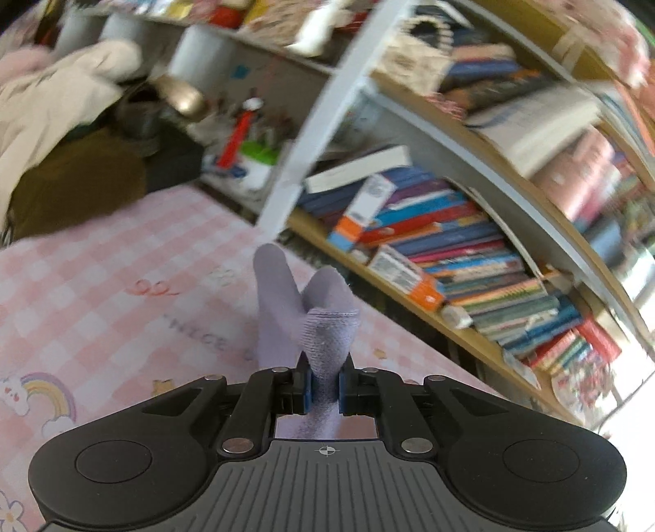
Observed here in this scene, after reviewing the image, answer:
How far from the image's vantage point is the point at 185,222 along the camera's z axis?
0.430 meters

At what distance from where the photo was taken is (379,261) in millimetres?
522

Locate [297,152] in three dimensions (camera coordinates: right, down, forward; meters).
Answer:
(-0.049, -0.205, 0.451)

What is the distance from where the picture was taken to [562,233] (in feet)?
1.507

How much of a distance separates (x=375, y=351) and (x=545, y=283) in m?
0.402

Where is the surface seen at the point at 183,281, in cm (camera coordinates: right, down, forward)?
(-17.4, -0.2, 34.1)

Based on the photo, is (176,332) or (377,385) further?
(176,332)

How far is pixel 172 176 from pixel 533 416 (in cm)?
57.3

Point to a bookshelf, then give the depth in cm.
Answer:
[471, 254], 52.3 cm

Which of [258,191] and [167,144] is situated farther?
[258,191]

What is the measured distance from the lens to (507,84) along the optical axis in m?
0.374

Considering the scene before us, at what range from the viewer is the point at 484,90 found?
39.4cm

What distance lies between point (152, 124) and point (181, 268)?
254 mm

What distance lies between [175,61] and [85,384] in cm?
66.4

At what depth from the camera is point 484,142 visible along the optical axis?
1.260ft

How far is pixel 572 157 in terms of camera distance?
339 millimetres

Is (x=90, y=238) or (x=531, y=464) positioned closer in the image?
(x=531, y=464)

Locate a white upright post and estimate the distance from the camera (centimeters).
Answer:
(319,135), 43.1 centimeters

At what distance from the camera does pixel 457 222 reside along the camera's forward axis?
51.7cm
